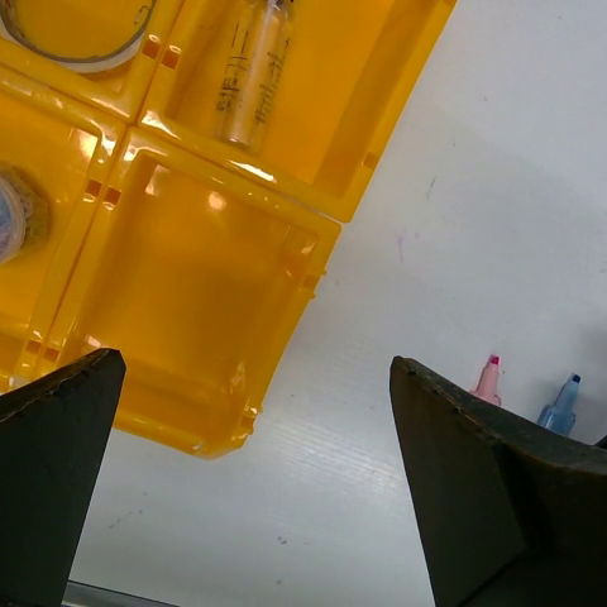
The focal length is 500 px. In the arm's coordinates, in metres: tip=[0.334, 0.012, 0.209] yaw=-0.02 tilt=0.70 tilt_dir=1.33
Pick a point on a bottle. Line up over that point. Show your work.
Bottle: at (261, 43)
Where the gripper would land: (213, 275)
Gap right in the image ≈ 0.028 m
Gap up in the image ≈ 0.140 m
Image right, in the arm's axes = (cos(yaw), sin(yaw)) = (cos(-0.02), sin(-0.02)) = (1.000, -0.020)
Image up, in the arm's axes = (-sin(yaw), cos(yaw)) = (0.020, 1.000)
Move = gap right * image right + gap up * image up = 0.028 * (1.000, -0.020) + 0.140 * (0.020, 1.000) = (0.031, 0.139) m
New position = tip + move = (0.334, 0.012) + (0.031, 0.139) = (0.365, 0.151) m
Length of the move = sqrt(0.031^2 + 0.139^2) = 0.142 m
Already lined up (within 0.02 m)? 0.142 >= 0.02, so no
